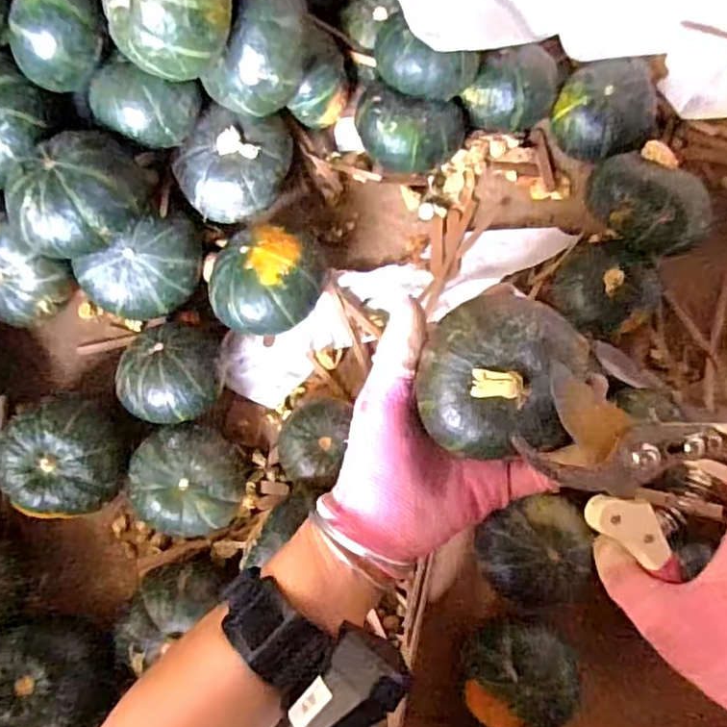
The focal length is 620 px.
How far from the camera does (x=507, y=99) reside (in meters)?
0.486

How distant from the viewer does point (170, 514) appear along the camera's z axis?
1.498 ft

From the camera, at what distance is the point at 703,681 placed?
0.887 ft

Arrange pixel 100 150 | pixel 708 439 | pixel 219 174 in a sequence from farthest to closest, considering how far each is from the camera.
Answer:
pixel 219 174 > pixel 100 150 > pixel 708 439

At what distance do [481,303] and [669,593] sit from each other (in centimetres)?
16.2

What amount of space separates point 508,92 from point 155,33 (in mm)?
256

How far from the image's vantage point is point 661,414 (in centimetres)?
46.6

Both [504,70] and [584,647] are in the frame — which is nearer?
[584,647]

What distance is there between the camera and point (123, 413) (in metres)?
0.471

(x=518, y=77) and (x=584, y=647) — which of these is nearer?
(x=584, y=647)

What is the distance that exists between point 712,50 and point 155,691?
615 millimetres

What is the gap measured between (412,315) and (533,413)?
0.075 metres

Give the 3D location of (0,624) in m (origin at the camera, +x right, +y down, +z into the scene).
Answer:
(-0.270, 0.195, 0.450)

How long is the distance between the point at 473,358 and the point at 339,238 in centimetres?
27.2

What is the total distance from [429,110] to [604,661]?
421 millimetres

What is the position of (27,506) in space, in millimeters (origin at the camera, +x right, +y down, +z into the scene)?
(-243, 104, 443)

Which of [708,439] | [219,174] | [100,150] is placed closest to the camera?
[708,439]

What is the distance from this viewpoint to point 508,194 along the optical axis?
1.761 feet

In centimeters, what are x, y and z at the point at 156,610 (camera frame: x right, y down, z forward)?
(-15.1, 18.0, 44.1)

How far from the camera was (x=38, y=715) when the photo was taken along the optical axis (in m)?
0.424

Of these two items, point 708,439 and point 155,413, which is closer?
point 708,439

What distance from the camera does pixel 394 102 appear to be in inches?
18.84

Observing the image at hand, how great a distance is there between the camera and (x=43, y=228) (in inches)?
16.17
